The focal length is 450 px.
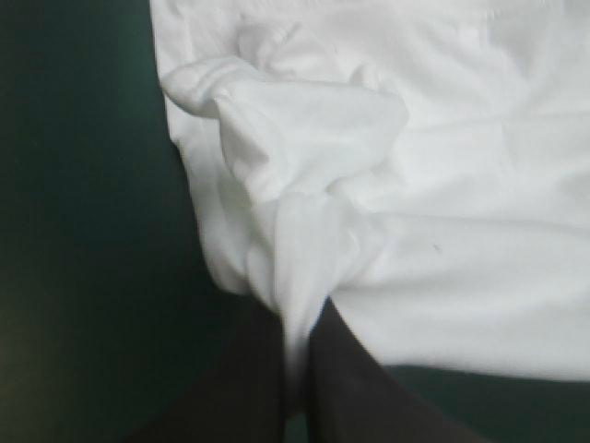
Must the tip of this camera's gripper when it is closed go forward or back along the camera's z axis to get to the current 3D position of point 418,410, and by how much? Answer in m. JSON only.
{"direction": "back", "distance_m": 0.054}

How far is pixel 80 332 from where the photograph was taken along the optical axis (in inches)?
9.51

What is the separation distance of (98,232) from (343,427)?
0.22 m

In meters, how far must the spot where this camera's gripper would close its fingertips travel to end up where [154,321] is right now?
0.15

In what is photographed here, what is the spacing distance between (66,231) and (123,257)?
0.03 metres

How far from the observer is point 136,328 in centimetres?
24.7

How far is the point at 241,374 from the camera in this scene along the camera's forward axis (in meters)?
0.08

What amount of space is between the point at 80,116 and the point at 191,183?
6.9 centimetres

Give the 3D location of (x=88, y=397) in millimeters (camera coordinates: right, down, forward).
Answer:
(-105, 103, 240)

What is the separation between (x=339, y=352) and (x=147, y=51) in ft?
0.74

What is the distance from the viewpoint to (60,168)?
0.25 metres

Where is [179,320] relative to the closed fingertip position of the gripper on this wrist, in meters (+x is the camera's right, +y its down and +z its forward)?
(-0.063, 0.035, 0.130)

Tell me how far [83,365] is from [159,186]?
10.1 centimetres

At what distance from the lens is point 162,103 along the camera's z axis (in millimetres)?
258

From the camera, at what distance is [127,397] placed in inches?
9.59

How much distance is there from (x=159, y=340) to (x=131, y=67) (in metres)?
0.15

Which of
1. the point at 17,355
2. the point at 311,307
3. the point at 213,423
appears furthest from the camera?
the point at 17,355

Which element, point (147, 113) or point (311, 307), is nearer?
point (311, 307)

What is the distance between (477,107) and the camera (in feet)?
0.89

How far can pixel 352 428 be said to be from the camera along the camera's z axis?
61 millimetres

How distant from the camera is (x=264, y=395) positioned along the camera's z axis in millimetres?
70

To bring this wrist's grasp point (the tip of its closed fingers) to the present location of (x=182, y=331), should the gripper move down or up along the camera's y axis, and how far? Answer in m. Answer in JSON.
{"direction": "down", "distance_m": 0.041}

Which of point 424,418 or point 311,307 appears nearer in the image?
point 424,418

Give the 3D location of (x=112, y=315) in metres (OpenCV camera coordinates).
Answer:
(-0.096, 0.062, 0.245)

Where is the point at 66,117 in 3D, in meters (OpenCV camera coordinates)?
(-0.121, -0.044, 0.248)

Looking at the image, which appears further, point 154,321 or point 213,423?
point 154,321

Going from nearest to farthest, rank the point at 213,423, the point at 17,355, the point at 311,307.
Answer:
the point at 213,423 < the point at 311,307 < the point at 17,355
